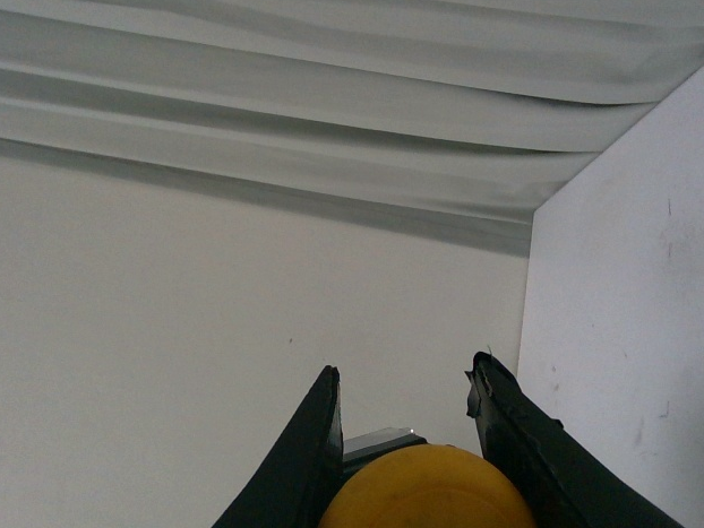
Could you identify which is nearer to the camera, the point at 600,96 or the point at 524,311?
the point at 600,96

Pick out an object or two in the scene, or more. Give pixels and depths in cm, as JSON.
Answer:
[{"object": "cap", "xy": [425, 496], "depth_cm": 6.7}]

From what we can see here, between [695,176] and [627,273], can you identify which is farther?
[627,273]

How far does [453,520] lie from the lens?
0.213ft

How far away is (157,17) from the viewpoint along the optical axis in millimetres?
465

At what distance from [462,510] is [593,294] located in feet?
2.107

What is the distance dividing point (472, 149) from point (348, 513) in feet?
2.229

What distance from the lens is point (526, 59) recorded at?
46.9 centimetres

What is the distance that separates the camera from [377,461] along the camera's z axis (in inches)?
2.89

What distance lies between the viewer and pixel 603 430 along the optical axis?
0.540 metres

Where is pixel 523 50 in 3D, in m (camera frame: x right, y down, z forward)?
(0.173, -0.216, 0.456)

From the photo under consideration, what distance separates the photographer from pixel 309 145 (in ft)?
2.339

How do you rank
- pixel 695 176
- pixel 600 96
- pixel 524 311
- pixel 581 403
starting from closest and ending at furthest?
1. pixel 695 176
2. pixel 600 96
3. pixel 581 403
4. pixel 524 311

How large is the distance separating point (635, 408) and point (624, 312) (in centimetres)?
11.6

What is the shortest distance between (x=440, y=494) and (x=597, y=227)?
2.196ft

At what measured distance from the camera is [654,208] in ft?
1.691

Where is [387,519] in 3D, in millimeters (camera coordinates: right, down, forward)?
(5, 37, 65)

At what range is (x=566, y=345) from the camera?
676 mm
